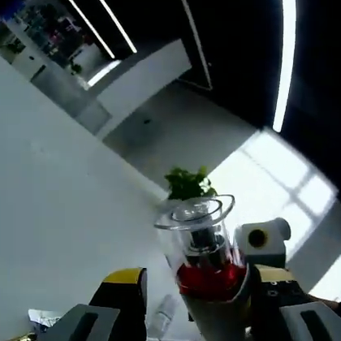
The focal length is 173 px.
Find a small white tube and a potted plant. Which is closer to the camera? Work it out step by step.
Small white tube: pixel (160, 316), depth ≈ 23.3 cm
Potted plant: pixel (188, 182), depth ≈ 102.6 cm
Depths: 23.3 < 102.6
Closer to the camera: small white tube
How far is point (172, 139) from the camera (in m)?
2.739
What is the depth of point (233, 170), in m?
2.489
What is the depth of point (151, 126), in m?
2.883
